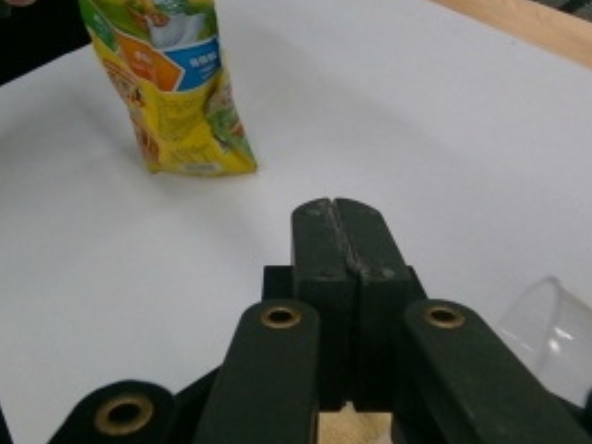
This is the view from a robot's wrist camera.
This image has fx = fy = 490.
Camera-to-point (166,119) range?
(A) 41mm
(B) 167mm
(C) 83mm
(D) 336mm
(D)
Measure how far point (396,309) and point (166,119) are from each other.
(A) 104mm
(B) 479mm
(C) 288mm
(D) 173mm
(C)
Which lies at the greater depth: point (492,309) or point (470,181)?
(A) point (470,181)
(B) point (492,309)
(A)
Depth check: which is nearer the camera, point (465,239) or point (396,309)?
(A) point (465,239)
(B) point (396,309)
(B)
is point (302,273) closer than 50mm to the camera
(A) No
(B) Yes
(A)
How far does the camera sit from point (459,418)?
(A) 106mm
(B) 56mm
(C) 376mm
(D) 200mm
(B)
